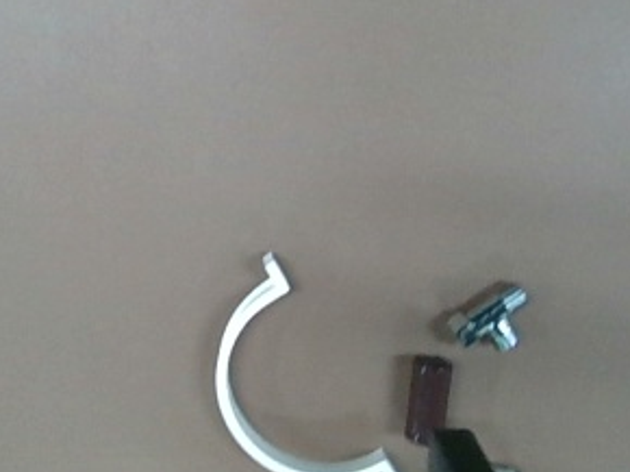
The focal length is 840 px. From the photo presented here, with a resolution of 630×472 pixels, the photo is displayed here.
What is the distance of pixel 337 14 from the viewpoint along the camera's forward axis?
60.6 cm

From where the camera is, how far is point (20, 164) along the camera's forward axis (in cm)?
61.5

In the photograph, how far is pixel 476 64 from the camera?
2.031 ft

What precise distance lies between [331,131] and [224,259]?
12.5 centimetres

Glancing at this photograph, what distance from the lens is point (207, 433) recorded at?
0.664m

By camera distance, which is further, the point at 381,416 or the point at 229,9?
the point at 381,416

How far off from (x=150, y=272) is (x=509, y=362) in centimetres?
27.9

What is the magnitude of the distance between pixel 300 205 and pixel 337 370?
0.130 metres

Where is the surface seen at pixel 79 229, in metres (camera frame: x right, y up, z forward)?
(-0.179, 0.005, 0.627)

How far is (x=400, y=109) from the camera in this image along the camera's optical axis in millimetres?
622

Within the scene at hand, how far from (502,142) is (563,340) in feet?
0.517

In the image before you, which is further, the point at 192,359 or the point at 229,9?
the point at 192,359

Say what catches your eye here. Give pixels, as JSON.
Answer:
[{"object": "white half ring", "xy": [229, 396]}]

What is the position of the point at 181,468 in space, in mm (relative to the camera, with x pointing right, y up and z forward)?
(-105, -180, 668)

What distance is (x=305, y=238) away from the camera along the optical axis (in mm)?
637

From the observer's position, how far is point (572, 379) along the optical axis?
2.196 feet

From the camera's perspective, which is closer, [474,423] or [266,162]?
[266,162]

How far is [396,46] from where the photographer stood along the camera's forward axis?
613 mm
